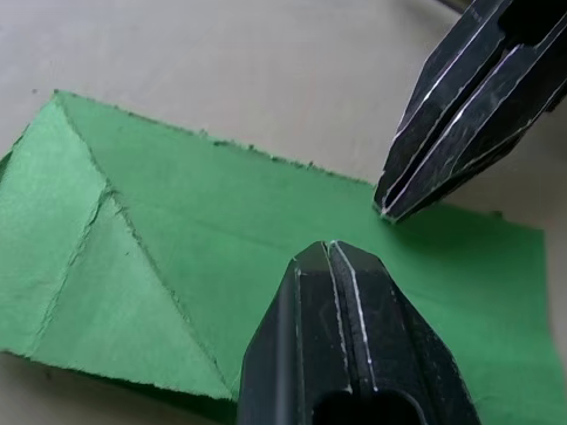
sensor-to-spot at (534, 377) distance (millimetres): 101
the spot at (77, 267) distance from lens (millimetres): 96
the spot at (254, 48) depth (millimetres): 159
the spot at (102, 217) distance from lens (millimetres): 103
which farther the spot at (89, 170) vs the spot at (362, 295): spot at (89, 170)
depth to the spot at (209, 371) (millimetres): 89
